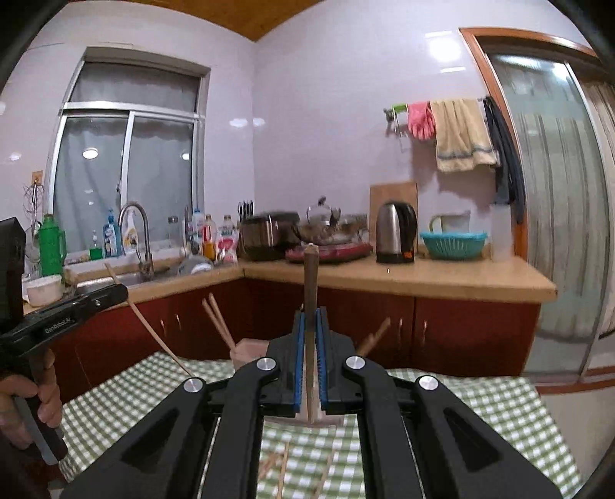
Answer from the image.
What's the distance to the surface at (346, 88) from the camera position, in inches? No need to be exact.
~46 in
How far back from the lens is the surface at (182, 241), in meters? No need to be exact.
~1.38 m
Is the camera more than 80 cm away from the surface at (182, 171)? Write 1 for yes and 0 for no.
1
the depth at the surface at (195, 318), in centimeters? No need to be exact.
~84 cm
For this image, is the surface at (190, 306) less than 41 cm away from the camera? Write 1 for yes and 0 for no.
0
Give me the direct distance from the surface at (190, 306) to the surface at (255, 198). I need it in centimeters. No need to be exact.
~118 cm
